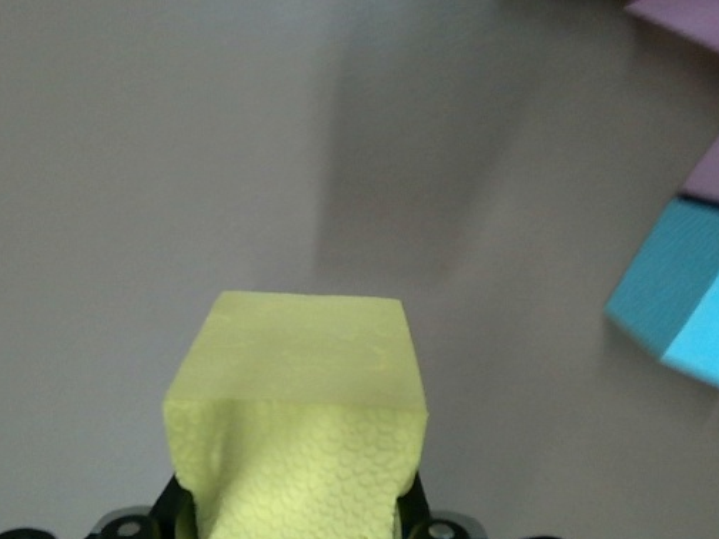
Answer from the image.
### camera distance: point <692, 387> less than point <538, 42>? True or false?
False

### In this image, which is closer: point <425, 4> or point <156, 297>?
Point <425, 4>

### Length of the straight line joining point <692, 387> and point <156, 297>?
27.5 cm

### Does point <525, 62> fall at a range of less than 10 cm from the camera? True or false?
False

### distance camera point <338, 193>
25.9 cm

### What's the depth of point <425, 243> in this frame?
26.5 cm

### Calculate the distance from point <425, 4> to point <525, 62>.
4.9 cm

